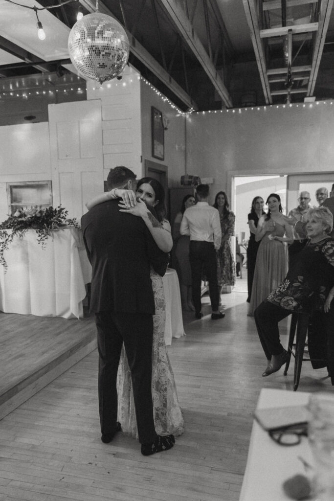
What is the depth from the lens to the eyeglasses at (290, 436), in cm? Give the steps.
Edges: (269, 437), (307, 428)
Real size across the line of sight ≈ 8.7 cm
Size in pixels = √((307 − 269)² + (437 − 428)²) = 39 px
Focal length ≈ 390 px
Depth = focal length × real size / size in pixels = 390 × 8.7 / 39 = 87.0 cm
